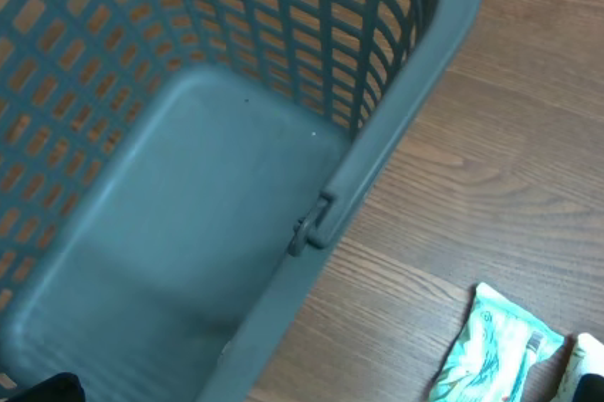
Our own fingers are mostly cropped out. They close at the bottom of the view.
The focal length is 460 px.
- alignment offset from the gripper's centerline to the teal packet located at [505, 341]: 16 cm to the right / 19 cm down
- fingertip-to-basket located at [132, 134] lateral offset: 19 cm to the left
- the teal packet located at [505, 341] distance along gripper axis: 25 cm
